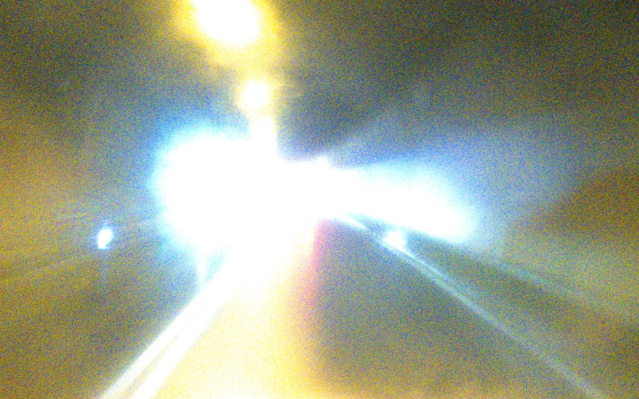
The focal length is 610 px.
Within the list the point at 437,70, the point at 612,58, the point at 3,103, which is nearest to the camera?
the point at 612,58

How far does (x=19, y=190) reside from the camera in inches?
550

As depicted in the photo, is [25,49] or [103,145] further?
[103,145]

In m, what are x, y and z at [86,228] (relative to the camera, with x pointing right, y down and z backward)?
(-6.75, 0.81, -17.93)

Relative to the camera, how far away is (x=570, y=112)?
8890mm

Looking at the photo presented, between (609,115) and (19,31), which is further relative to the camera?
(19,31)

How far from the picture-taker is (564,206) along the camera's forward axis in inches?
354

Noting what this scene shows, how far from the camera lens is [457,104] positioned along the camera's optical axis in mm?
15160

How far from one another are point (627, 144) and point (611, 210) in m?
0.83

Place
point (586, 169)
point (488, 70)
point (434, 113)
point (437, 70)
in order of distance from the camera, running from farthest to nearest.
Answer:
point (434, 113)
point (437, 70)
point (488, 70)
point (586, 169)

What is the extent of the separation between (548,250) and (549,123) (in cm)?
202

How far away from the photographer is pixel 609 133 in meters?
7.93

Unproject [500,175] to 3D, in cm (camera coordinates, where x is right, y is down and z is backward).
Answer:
(369, -48, -1243)

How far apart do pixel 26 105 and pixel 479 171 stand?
34.5 feet

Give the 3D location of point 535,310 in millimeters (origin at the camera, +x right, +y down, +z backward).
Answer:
(2516, 1230, -7124)

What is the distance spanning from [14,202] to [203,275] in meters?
6.88

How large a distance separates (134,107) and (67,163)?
569 centimetres

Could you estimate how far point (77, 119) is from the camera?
16941 millimetres

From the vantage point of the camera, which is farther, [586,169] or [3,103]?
[3,103]

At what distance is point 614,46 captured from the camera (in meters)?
7.51

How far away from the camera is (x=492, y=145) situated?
1280 centimetres

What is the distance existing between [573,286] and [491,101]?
5.14 m

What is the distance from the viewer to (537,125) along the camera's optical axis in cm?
1022
